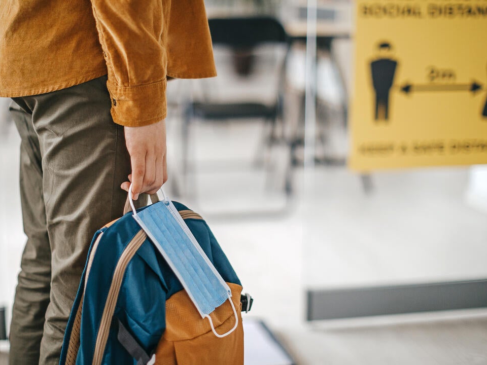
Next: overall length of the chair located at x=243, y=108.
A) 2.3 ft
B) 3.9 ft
A) 2.3 ft
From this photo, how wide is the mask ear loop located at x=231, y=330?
0.2 ft
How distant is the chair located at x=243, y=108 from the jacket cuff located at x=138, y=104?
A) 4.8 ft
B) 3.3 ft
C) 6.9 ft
C) 6.9 ft
